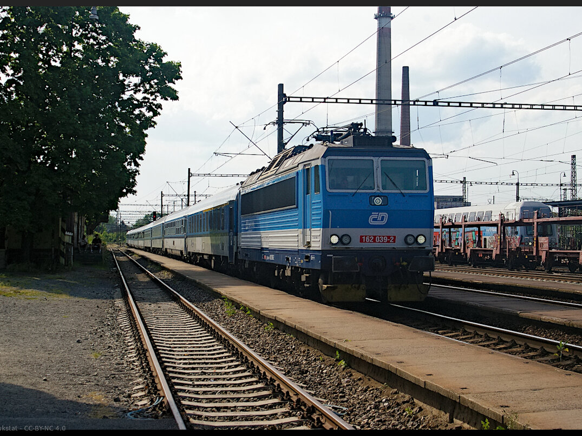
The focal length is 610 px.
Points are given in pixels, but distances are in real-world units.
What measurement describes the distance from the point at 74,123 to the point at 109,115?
2133 mm

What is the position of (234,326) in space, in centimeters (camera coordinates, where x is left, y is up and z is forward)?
(116, -222, 1251)

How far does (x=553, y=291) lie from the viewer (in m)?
16.1

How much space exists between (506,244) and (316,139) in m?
18.7

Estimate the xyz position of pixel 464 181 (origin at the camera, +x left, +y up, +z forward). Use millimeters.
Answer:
(-14298, 3015, 50581)

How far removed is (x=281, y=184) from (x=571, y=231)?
81.9ft

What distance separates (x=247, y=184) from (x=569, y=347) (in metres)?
12.6

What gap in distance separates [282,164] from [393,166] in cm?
371

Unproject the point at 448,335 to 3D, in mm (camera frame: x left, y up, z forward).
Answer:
(-2739, -2045, 10691)

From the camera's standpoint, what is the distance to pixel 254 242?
1805 centimetres

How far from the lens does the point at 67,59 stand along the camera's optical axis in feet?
77.7

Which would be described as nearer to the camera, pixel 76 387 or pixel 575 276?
pixel 76 387

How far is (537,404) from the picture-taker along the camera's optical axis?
5.53 meters

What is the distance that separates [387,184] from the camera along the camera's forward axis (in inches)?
509

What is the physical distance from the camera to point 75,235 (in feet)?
137

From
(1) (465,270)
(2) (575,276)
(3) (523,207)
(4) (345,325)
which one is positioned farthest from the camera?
(3) (523,207)

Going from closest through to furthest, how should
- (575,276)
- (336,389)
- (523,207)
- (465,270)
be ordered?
1. (336,389)
2. (575,276)
3. (465,270)
4. (523,207)

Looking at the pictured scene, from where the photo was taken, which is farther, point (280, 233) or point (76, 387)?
point (280, 233)

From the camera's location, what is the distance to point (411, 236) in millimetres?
12910

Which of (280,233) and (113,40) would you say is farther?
(113,40)

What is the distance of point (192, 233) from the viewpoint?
3327cm

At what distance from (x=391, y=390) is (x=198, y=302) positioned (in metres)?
10.8

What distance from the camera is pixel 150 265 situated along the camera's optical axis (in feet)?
130
